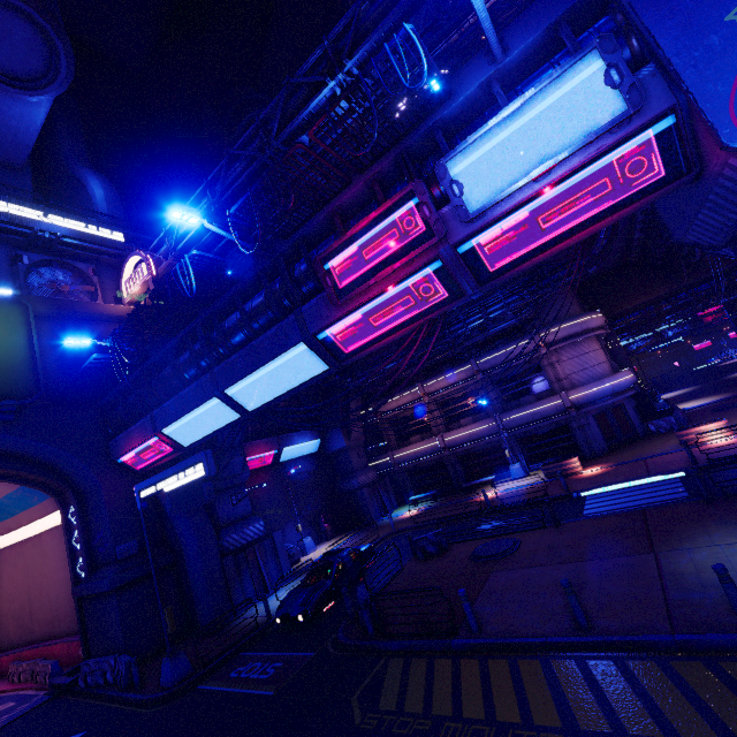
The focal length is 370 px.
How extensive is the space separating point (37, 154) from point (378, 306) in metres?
48.8

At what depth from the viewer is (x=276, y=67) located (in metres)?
59.9

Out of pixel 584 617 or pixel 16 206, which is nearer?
pixel 584 617

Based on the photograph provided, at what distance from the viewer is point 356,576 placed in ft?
54.6

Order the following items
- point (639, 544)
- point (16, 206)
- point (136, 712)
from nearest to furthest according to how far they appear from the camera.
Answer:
point (639, 544)
point (136, 712)
point (16, 206)

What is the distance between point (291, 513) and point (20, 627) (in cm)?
1805

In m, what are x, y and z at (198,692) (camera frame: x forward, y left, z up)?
(12.41, 5.72, -10.92)

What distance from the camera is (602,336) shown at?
3022 cm

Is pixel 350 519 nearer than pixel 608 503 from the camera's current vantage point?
No

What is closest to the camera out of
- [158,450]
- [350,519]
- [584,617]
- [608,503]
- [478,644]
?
[584,617]

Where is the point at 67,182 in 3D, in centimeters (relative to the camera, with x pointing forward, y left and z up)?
(3406, 2784, 1719)

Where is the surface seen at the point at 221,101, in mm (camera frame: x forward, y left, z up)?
(45406, 18092, 32849)

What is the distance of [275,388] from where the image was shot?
13.6m

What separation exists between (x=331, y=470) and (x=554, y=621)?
83.8 ft

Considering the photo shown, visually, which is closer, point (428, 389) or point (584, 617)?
point (584, 617)

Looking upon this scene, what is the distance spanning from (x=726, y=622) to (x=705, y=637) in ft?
2.02

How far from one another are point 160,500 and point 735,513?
78.0ft

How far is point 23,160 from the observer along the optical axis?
99.3 ft

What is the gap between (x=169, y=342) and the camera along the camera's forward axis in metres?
15.7

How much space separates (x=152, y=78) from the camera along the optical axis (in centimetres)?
5231

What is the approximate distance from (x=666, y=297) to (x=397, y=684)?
37035 mm

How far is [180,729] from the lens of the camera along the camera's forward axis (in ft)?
34.9

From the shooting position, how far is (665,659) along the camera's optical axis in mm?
7113
